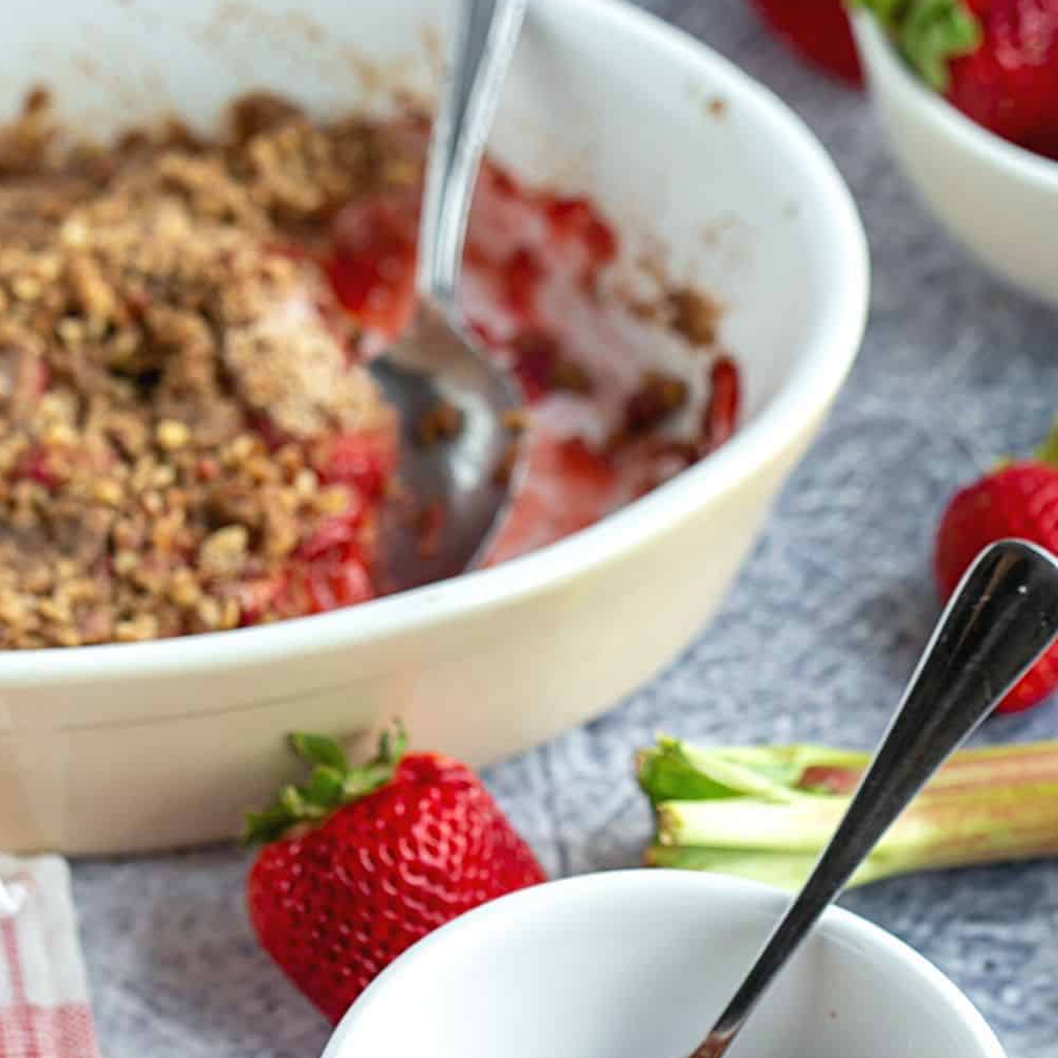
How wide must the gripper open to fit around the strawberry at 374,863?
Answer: roughly 42 millimeters
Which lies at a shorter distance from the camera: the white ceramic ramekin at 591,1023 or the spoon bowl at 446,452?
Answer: Going with the white ceramic ramekin.
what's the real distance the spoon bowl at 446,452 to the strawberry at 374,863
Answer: Around 134 millimeters.
